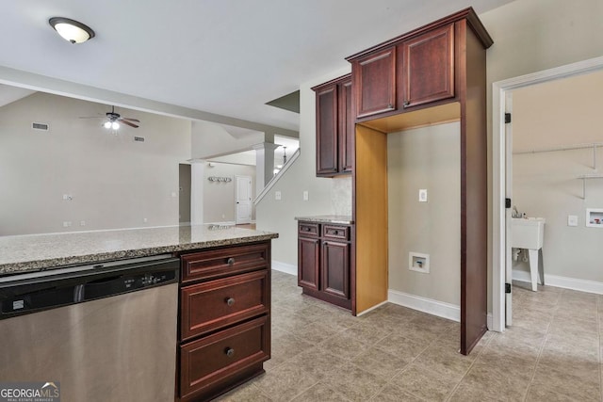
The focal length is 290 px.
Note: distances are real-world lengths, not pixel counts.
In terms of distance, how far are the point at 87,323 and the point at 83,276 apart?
188 mm

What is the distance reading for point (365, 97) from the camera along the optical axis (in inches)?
101

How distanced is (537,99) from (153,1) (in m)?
4.37

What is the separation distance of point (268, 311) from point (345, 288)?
1217 mm

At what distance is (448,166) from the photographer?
271cm

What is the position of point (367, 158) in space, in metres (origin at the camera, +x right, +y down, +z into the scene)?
(0.65, -0.42, 2.86)

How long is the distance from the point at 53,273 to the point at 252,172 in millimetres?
11613

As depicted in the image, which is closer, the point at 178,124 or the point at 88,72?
the point at 88,72

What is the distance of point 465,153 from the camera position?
2055 millimetres

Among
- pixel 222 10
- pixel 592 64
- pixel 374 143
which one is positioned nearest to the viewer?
pixel 592 64

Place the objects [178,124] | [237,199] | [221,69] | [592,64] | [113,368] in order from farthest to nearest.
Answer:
[237,199] → [178,124] → [221,69] → [592,64] → [113,368]

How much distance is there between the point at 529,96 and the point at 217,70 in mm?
3951

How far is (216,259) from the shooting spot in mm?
1578

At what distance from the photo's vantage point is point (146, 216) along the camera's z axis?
29.2 ft

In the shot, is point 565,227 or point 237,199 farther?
point 237,199

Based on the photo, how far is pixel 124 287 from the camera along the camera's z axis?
1.23 metres

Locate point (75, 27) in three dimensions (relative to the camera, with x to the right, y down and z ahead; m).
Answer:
(-2.04, -1.57, 2.63)

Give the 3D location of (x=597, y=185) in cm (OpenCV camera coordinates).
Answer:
(333, -17, 328)

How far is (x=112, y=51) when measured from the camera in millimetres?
3170

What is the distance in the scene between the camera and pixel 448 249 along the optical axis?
2.72 m

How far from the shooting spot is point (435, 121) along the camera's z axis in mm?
2727

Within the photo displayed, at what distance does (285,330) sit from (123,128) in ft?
27.3

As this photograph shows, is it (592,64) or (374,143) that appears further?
(374,143)
